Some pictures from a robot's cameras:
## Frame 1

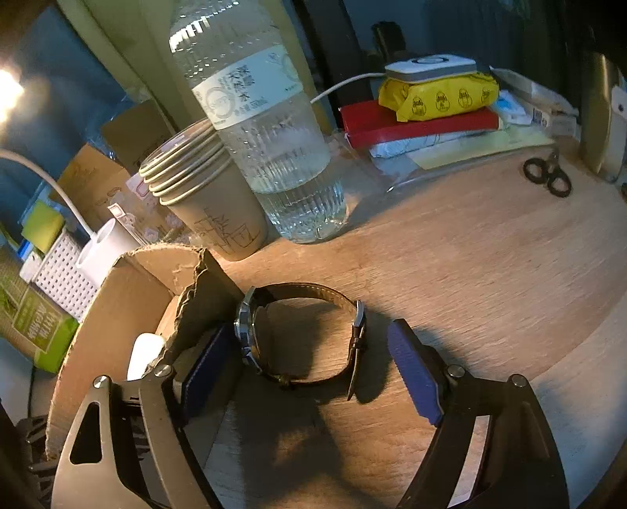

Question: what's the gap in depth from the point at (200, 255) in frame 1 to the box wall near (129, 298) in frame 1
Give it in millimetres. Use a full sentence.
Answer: Taking the point at (200, 255) in frame 1 as the reference, the box wall near (129, 298) in frame 1 is farther away by 56 millimetres.

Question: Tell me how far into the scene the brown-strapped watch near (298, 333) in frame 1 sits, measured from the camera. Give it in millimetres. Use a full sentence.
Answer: The distance between the lens and the brown-strapped watch near (298, 333) in frame 1 is 143 millimetres.

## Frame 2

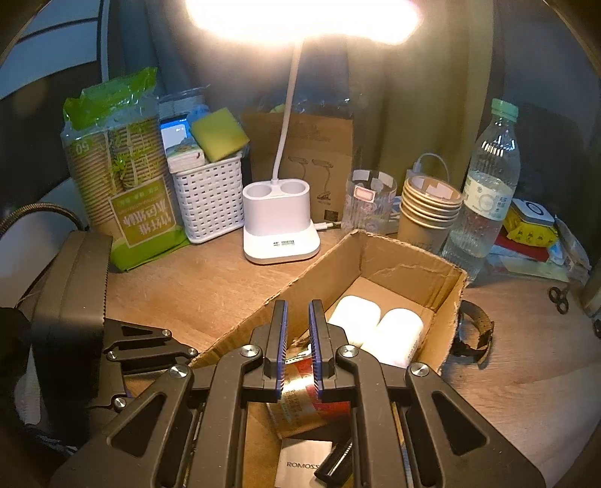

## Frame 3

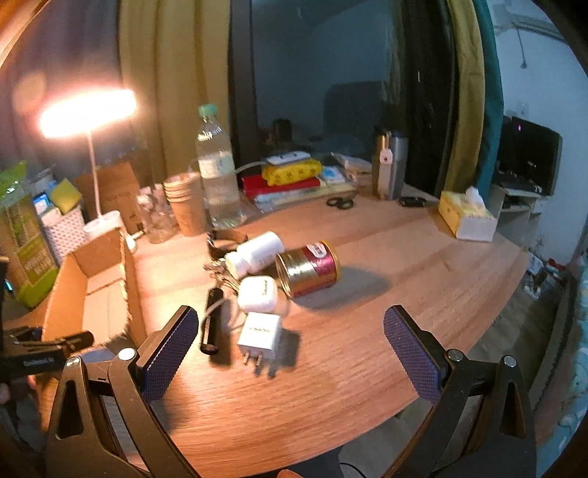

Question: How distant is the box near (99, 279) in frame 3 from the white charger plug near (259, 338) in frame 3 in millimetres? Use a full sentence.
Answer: The estimated distance from the box near (99, 279) in frame 3 to the white charger plug near (259, 338) in frame 3 is 331 millimetres.

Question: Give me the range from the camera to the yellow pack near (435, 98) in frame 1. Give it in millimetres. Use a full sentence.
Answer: The depth of the yellow pack near (435, 98) in frame 1 is 172 millimetres.

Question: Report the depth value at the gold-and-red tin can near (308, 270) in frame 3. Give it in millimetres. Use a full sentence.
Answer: In camera coordinates, the gold-and-red tin can near (308, 270) in frame 3 has a depth of 232 millimetres.

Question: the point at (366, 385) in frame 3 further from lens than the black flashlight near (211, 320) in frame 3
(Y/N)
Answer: N

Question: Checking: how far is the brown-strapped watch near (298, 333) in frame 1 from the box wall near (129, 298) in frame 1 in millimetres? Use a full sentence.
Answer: The vector from the brown-strapped watch near (298, 333) in frame 1 to the box wall near (129, 298) in frame 1 has a length of 150 millimetres.

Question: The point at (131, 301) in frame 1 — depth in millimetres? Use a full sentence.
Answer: The point at (131, 301) in frame 1 appears at a camera distance of 165 millimetres.

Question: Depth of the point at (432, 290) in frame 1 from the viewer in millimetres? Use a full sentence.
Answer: The depth of the point at (432, 290) in frame 1 is 130 millimetres.

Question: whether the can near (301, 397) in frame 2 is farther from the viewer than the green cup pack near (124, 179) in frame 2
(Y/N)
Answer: N

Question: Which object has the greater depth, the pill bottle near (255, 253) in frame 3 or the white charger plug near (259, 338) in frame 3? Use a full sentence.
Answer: Between the pill bottle near (255, 253) in frame 3 and the white charger plug near (259, 338) in frame 3, the one lying at greater depth is the pill bottle.

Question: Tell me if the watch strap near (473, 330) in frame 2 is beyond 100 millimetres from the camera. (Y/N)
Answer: Y

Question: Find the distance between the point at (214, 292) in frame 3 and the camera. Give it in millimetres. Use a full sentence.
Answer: The depth of the point at (214, 292) in frame 3 is 254 millimetres.

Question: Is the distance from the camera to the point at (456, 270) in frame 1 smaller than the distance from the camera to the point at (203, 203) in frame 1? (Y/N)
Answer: Y

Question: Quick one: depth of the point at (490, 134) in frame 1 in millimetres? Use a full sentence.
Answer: The distance between the lens and the point at (490, 134) in frame 1 is 188 millimetres.

